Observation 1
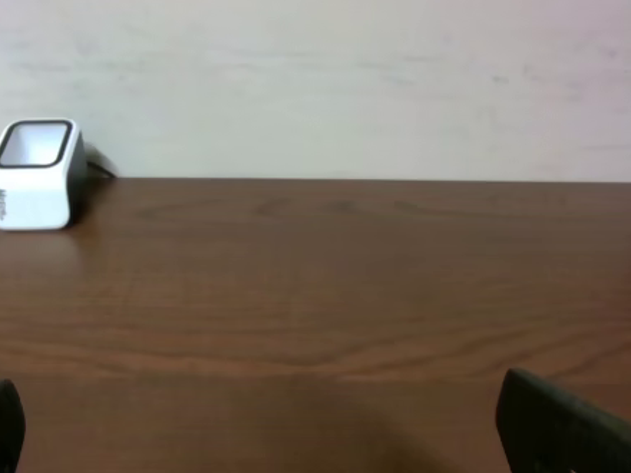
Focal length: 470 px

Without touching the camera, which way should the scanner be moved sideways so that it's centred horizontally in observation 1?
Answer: right
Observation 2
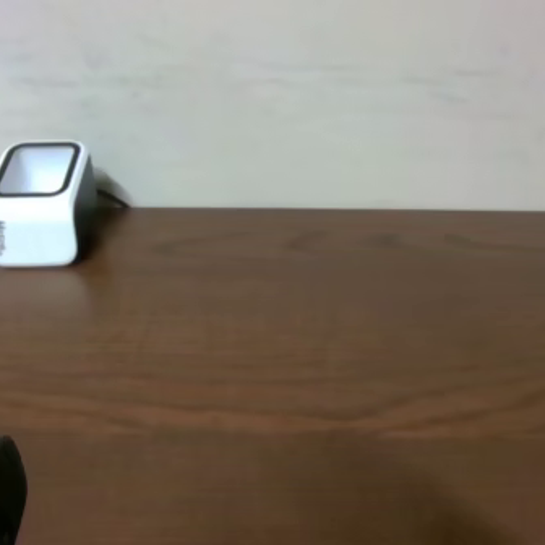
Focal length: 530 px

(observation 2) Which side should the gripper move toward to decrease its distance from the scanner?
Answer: left
